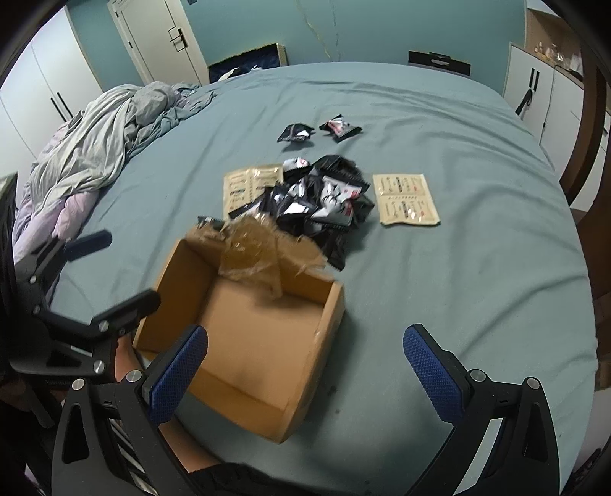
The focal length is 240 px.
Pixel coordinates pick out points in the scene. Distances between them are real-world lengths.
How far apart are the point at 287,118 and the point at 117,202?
474 millimetres

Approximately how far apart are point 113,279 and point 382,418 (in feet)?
1.507

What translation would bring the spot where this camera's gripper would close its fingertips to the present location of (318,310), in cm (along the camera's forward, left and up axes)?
(11.2, -1.3, -1.6)

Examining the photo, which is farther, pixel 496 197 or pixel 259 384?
pixel 496 197

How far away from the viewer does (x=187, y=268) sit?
0.241 m

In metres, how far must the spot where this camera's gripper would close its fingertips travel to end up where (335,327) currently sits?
0.078

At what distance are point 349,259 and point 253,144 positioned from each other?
0.314 m

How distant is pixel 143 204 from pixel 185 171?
116mm

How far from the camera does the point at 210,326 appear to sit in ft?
0.843

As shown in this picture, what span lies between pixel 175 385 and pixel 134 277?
1.090ft

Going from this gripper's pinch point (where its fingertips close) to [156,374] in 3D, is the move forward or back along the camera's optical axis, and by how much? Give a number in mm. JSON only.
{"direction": "back", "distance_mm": 62}

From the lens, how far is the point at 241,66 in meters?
1.339

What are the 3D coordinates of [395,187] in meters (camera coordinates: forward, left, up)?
(0.299, -0.126, 0.100)

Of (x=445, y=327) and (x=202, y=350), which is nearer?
(x=202, y=350)

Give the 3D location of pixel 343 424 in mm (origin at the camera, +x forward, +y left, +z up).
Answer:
(183, -37, -159)

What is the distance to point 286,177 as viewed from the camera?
318 mm

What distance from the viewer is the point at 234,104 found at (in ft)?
1.875

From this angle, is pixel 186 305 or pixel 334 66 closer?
pixel 186 305

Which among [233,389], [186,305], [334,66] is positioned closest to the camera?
[233,389]

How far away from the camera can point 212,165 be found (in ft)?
1.349

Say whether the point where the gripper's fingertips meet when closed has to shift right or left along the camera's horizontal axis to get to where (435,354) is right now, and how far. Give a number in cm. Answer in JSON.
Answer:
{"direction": "right", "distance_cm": 5.2}

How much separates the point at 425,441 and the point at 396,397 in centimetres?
6.1

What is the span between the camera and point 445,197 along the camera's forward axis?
0.907ft

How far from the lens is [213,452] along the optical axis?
0.184 meters

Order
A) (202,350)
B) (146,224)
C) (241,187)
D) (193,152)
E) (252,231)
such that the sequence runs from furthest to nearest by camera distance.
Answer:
(193,152)
(146,224)
(241,187)
(252,231)
(202,350)

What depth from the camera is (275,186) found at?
0.971 ft

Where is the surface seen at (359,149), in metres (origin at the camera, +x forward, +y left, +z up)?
(0.351, -0.090, 0.181)
